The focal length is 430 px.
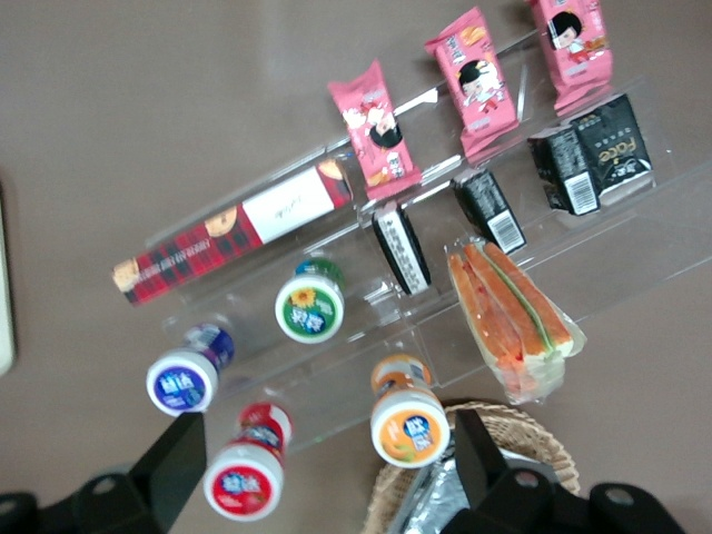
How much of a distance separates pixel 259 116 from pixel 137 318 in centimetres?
28.7

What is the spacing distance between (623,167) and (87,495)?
420 mm

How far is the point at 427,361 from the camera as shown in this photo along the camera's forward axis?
520 millimetres

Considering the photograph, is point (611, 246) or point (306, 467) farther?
point (306, 467)

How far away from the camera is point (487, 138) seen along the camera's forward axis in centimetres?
42.8

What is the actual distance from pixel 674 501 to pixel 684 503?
0.55 inches

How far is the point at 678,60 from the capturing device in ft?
1.497

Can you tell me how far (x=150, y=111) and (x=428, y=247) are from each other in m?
0.342

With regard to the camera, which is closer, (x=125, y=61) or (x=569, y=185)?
(x=569, y=185)

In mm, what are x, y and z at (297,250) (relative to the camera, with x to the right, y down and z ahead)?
(-69, -18, 470)

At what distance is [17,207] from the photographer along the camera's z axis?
0.494 meters

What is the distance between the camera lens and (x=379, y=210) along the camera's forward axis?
37.8cm

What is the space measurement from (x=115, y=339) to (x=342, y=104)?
0.399 metres

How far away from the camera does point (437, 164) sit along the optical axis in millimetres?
479

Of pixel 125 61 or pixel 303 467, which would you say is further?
pixel 303 467

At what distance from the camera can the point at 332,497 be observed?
0.579 m

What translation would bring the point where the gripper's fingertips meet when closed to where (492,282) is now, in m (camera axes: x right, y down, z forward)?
(0.106, -0.043, 0.159)

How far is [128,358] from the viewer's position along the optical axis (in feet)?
1.757

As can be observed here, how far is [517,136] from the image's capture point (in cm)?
43.4

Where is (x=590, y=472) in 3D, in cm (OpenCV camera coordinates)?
(31.0, 27.7, 57.4)

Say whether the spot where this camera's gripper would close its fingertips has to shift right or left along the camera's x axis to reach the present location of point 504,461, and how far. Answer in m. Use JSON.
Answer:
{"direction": "right", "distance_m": 0.046}

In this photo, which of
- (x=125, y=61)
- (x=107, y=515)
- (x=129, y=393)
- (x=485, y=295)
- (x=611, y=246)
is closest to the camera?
(x=107, y=515)

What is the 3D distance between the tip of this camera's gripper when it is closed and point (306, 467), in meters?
0.470

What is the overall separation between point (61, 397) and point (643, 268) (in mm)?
744

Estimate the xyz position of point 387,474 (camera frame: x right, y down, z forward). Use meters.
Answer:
(0.034, 0.260, 0.535)

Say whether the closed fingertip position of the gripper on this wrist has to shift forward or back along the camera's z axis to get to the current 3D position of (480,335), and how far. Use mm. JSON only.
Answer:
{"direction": "forward", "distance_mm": 132}

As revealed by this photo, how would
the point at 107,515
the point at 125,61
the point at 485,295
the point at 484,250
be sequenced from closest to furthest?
the point at 107,515 → the point at 485,295 → the point at 484,250 → the point at 125,61
